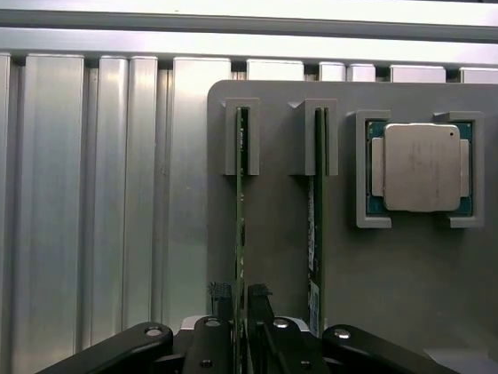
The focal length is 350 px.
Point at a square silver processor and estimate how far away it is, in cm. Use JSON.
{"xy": [420, 167], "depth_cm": 16.9}
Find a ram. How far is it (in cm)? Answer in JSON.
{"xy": [241, 197], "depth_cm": 16.3}
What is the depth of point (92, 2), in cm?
18.9
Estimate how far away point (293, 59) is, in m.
0.192
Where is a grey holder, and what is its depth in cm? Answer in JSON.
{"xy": [400, 285], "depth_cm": 18.1}
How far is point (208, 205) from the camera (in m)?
0.183
